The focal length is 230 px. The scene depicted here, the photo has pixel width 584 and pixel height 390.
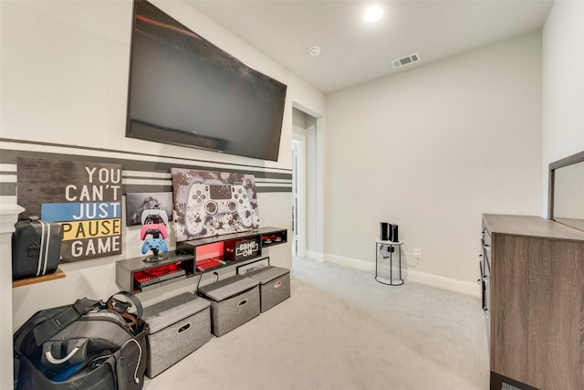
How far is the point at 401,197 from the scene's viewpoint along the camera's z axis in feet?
10.3

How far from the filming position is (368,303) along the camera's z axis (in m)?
2.44

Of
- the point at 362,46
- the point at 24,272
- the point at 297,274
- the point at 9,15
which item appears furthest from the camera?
the point at 297,274

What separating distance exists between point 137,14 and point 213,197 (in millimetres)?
1457

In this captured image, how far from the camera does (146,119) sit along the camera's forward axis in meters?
1.75

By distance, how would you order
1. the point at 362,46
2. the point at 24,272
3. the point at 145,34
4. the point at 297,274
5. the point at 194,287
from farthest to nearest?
the point at 297,274
the point at 362,46
the point at 194,287
the point at 145,34
the point at 24,272

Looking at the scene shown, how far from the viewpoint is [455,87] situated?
2.76 m

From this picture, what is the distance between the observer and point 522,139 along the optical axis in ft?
7.91

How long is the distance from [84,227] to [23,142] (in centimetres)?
57

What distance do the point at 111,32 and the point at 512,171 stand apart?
12.5 feet

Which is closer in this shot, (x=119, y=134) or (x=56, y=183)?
(x=56, y=183)

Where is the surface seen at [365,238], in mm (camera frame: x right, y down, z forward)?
(1101, 657, 3469)

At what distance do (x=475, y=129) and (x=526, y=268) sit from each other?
2.00 meters

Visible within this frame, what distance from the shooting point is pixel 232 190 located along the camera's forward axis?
7.86ft

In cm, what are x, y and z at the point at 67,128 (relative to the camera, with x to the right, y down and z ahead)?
(-143, -42, 147)

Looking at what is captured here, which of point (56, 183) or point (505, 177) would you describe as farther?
point (505, 177)

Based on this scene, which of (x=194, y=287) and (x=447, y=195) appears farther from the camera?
(x=447, y=195)

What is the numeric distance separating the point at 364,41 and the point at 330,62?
51 centimetres

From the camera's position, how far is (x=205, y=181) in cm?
217

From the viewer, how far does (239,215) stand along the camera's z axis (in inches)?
95.2

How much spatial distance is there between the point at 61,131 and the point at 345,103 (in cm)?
332

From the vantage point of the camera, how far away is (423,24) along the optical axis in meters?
2.23

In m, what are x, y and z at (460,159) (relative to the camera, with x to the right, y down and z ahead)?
(1.99, -0.42, 2.74)
